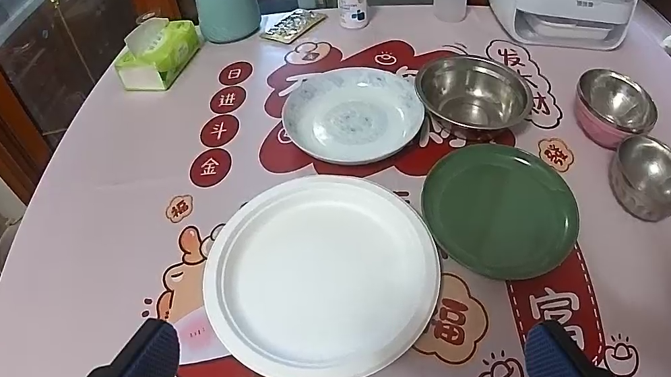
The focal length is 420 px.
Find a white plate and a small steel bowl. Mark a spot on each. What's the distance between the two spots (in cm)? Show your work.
White plate: pixel (322, 277), depth ≈ 40.2 cm
Small steel bowl: pixel (647, 173), depth ≈ 40.9 cm
Gap across the image ≈ 40.6 cm
Depth gap = 40.9 − 40.2 = 0.7 cm
Total distance = √(gap across the image² + depth gap²) = √(40.6² + 0.7²) = 40.6 cm
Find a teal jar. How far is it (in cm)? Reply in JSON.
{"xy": [228, 12], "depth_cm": 63.9}
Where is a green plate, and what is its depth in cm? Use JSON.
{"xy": [498, 209], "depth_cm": 42.7}
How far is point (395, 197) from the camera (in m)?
0.432
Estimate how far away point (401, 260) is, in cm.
40.5
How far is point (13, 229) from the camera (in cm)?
117.0
